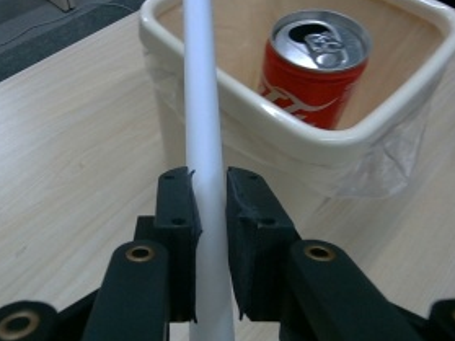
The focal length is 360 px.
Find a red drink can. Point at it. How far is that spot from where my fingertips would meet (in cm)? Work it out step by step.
Where the fingertips would meet: pixel (211, 198), depth ≈ 11.4 cm
Red drink can: pixel (315, 67), depth ≈ 18.6 cm
Ahead = object depth − fingertip depth = 18.6 − 11.4 = 7.2 cm
Right of the fingertips ≈ 6.1 cm
Down from the fingertips ≈ -6.4 cm
Straight-line distance = √(ahead² + right² + down²) = √(7.2² + 6.1² + (-6.4)²) = 11.4 cm
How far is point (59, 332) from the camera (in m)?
0.060
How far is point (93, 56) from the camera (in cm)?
43.2
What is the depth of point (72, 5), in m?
1.614
